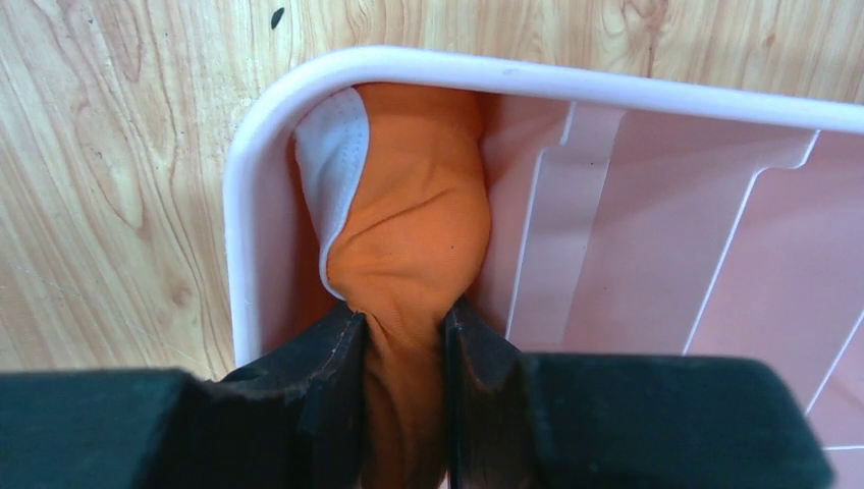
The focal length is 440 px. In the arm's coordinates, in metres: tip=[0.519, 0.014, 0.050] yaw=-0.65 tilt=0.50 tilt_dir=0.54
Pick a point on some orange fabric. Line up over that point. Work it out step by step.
Orange fabric: pixel (409, 247)
Spot straight below the gripper: (397, 253)
Offset right in the picture ≈ -0.003 m
Offset up in the picture ≈ 0.028 m
Picture right, in the arm's axes = (cos(yaw), sin(yaw)) = (cos(-0.65), sin(-0.65)) = (0.796, -0.605)
Picture up, in the arm's axes = (-sin(yaw), cos(yaw)) = (0.605, 0.796)
Move = offset right · picture right + offset up · picture up = -0.003 · (0.796, -0.605) + 0.028 · (0.605, 0.796) = (0.015, 0.024) m
Goal = tip + move = (0.519, 0.014) + (0.015, 0.024) = (0.534, 0.038) m
Length of the move = √(0.015² + 0.024²) = 0.028 m
Already lined up (within 0.02 m)? 0.028 ≥ 0.02, so no
